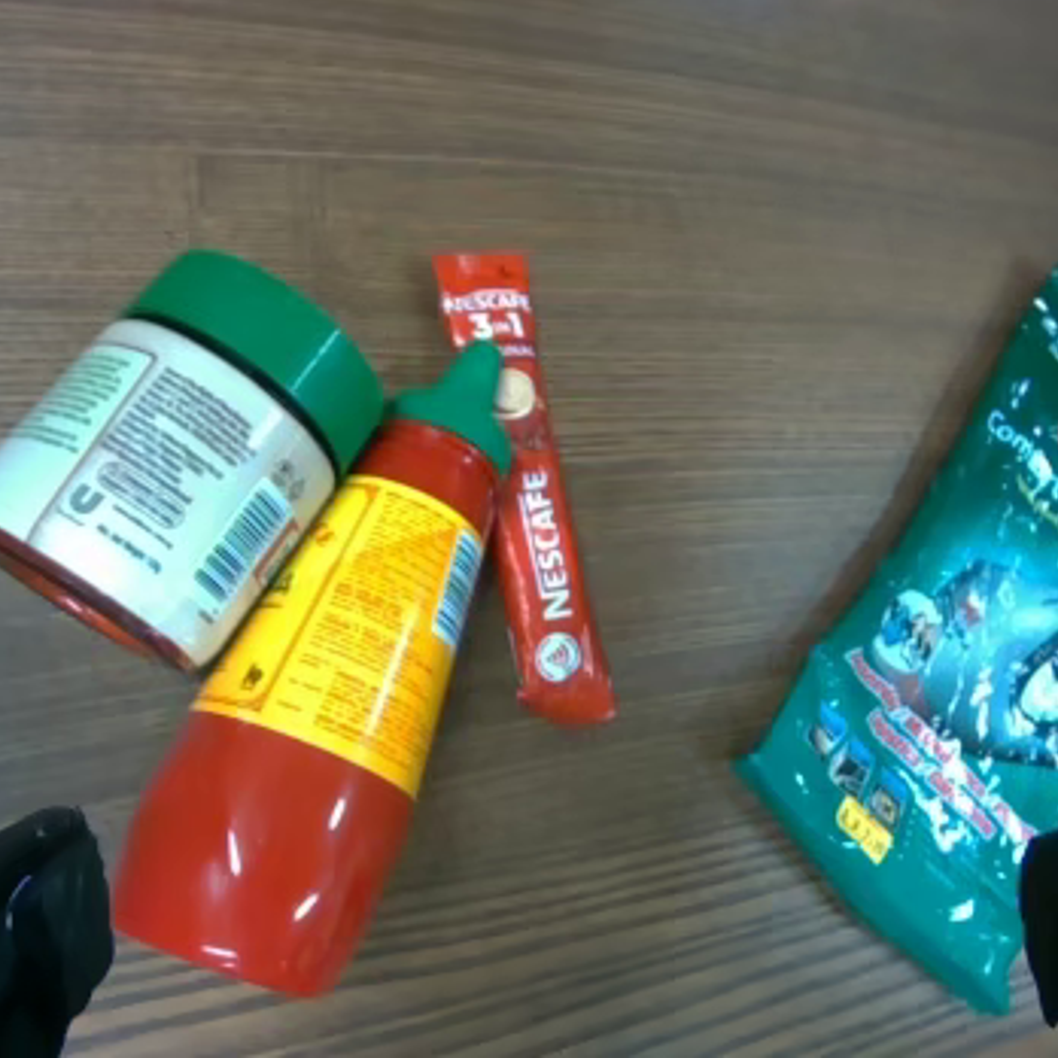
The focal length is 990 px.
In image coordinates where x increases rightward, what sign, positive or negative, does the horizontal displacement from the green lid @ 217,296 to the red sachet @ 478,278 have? Positive
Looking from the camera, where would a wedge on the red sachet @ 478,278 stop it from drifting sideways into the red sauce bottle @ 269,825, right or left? Left
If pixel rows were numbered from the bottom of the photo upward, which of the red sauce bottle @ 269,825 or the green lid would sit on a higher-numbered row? The green lid
